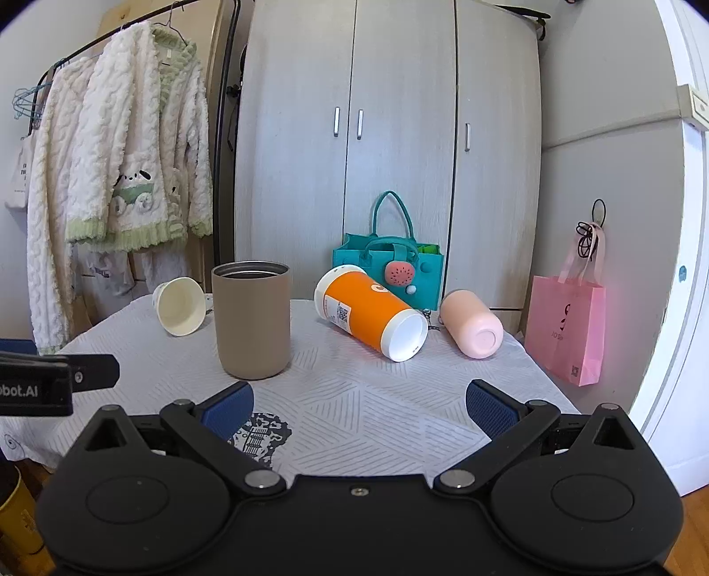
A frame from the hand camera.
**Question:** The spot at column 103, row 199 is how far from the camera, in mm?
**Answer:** Along the camera's viewing axis, the spot at column 103, row 199 is 522 mm out.

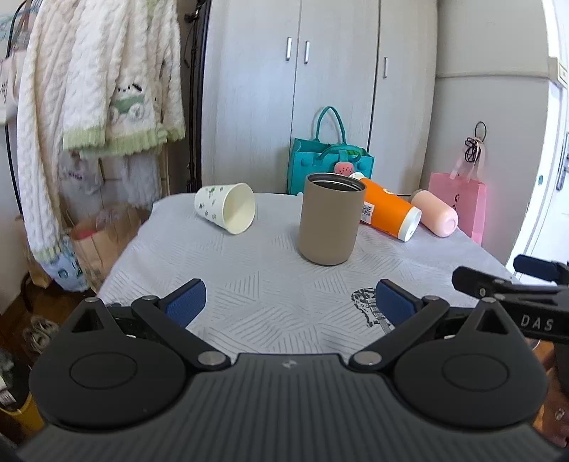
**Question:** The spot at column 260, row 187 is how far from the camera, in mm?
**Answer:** Along the camera's viewing axis, the spot at column 260, row 187 is 1058 mm out.

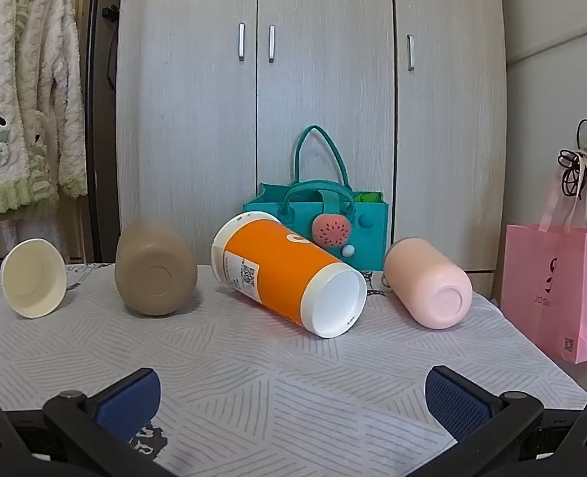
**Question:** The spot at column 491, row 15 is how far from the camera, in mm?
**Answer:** Along the camera's viewing axis, the spot at column 491, row 15 is 954 mm out.

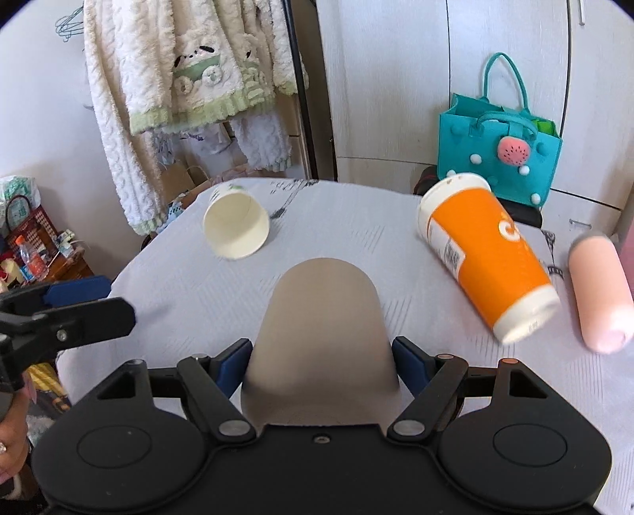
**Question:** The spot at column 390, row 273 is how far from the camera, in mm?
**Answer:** Along the camera's viewing axis, the spot at column 390, row 273 is 263 mm out.

